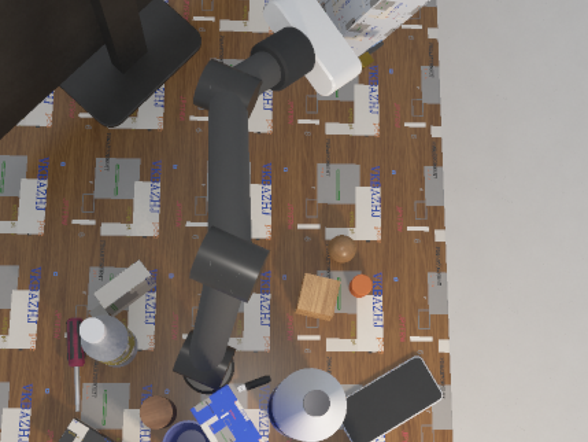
<question>Point <135, 24>: less than 2 m from camera? Write 1 for yes and 0 for no.</question>
<answer>1</answer>
<question>distance camera the bottle at <307, 405>
Tell me briefly.</question>
<answer>0.93 m.</answer>
<question>Any idea how far the cube at <317, 297> is from the bottle at <307, 405>? Tell me briefly.</question>
<answer>Approximately 0.31 m.</answer>
